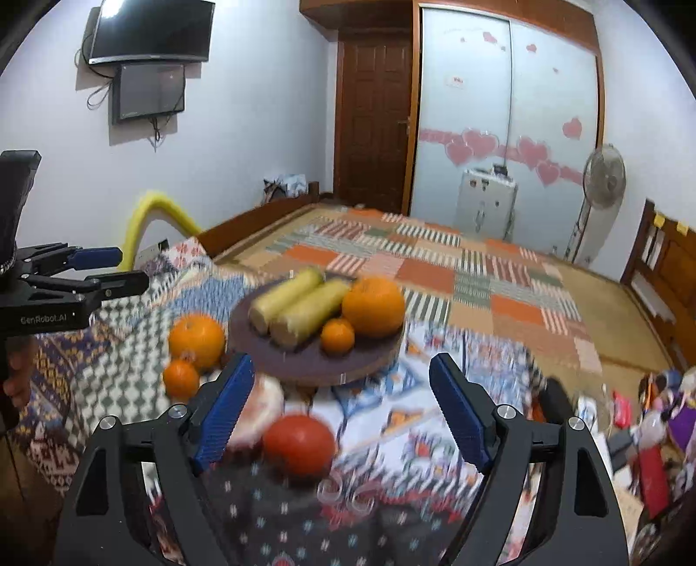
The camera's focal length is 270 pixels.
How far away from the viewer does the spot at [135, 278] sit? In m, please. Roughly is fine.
0.15 m
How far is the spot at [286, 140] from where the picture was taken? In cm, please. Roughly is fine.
201 cm
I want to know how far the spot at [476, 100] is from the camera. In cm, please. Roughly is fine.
142 cm
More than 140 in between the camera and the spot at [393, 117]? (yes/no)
no
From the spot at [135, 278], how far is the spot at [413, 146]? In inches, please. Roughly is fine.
81 in
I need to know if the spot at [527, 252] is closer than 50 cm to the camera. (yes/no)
no
